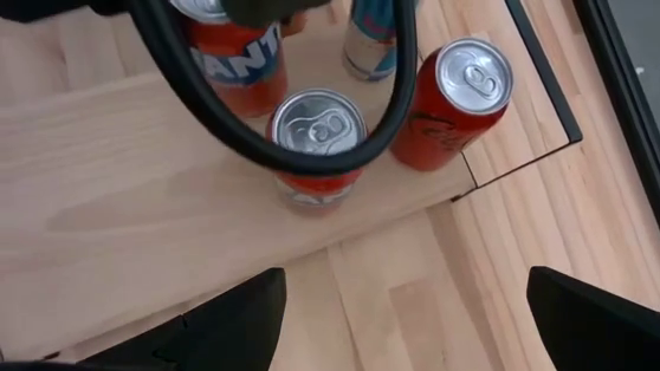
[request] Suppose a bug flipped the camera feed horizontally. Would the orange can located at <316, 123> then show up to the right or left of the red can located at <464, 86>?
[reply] right
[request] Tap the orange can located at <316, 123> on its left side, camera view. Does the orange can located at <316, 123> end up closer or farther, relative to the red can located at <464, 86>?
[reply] closer
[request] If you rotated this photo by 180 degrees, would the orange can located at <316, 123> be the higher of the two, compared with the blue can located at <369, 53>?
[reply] yes
